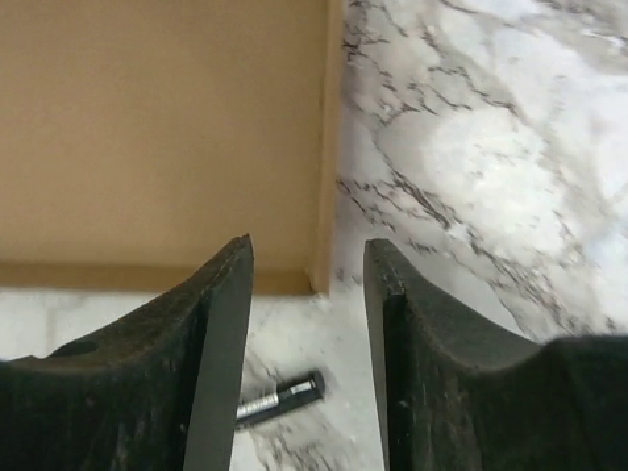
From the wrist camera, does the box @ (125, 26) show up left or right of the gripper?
Left.
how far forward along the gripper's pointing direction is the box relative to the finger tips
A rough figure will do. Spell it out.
Ten centimetres.
